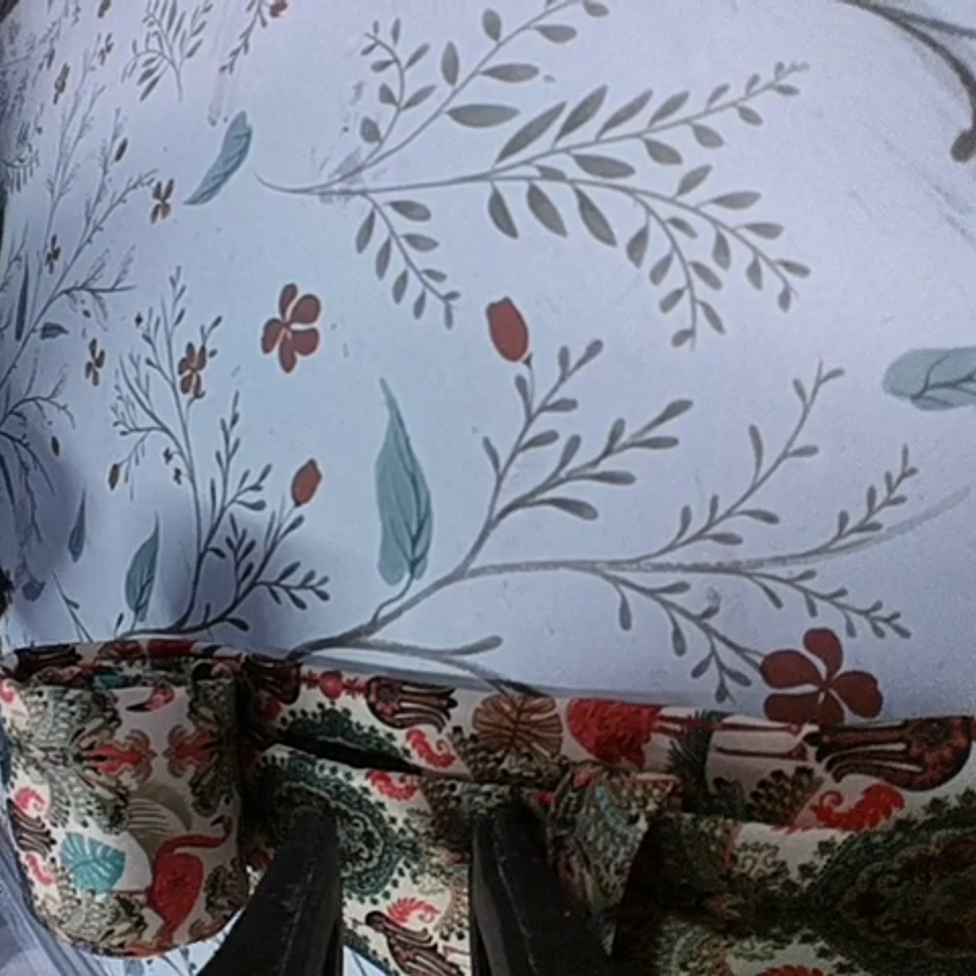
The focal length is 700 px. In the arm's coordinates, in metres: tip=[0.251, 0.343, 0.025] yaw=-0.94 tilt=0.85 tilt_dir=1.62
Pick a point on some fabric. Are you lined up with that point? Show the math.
Fabric: at (724, 844)
Where the gripper would land if it went straight down: (436, 821)
Gap right in the picture ≈ 0.045 m
Gap up in the picture ≈ 0.011 m (measured in the arm's xy plane; from this camera angle, the point appears below the landing spot)
Picture right, in the arm's axes = (cos(yaw), sin(yaw)) = (cos(-0.94), sin(-0.94)) = (0.590, -0.808)
Picture up, in the arm's axes = (-sin(yaw), cos(yaw)) = (0.808, 0.590)
Move = gap right × picture right + gap up × picture up = 0.045 × (0.590, -0.808) + 0.011 × (0.808, 0.590) = (0.035, -0.030) m
Goal = tip + move = (0.251, 0.343) + (0.035, -0.030) = (0.286, 0.313) m
Length of the move = √(0.035² + (-0.030)²) = 0.046 m
Lined up (within 0.02 m)? 0.046 ≥ 0.02, so no
